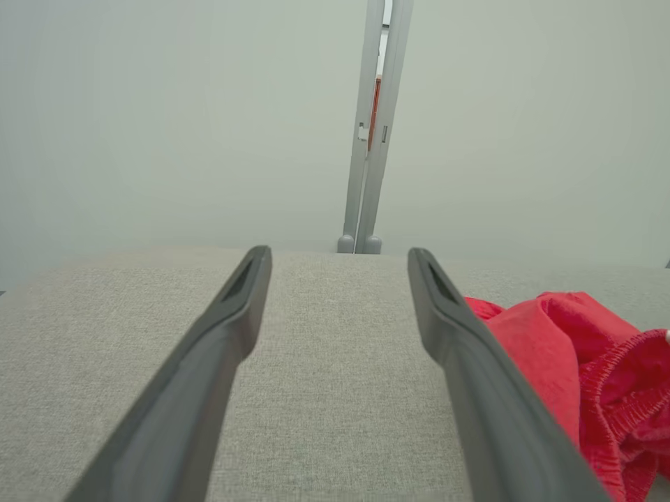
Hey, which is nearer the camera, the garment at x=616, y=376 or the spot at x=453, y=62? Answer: The garment at x=616, y=376
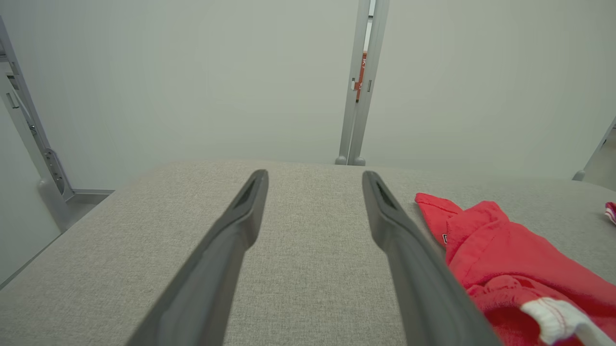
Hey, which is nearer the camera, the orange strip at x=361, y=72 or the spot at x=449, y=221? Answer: The spot at x=449, y=221
